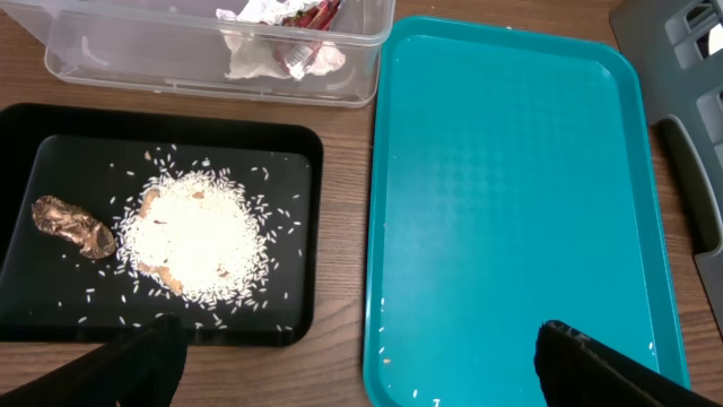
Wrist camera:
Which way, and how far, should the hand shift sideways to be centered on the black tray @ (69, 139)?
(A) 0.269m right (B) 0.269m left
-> B
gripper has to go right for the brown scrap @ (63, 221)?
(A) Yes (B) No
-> B
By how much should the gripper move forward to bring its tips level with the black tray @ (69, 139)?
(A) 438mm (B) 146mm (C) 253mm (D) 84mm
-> C
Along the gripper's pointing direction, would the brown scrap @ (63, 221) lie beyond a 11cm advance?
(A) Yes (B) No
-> A
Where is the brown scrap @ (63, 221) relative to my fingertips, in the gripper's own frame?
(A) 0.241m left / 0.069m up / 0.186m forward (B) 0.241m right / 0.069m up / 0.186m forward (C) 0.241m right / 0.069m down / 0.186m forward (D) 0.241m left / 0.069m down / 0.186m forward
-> D
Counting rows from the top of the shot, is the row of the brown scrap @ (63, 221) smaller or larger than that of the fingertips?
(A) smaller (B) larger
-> A
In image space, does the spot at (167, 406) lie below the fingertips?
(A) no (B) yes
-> B
